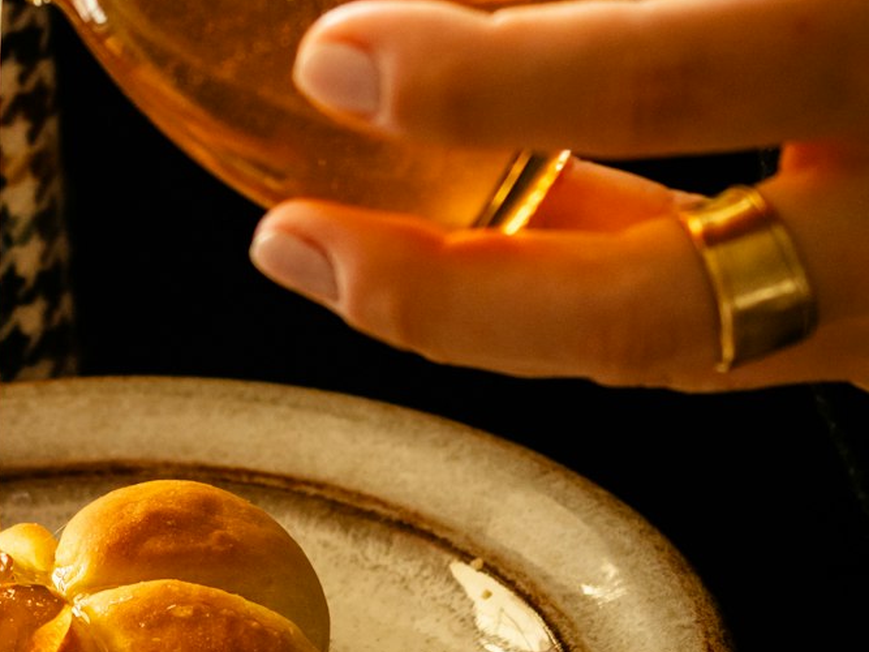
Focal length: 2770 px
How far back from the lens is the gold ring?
Depth: 33.7cm.
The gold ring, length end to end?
Approximately 2.0cm.
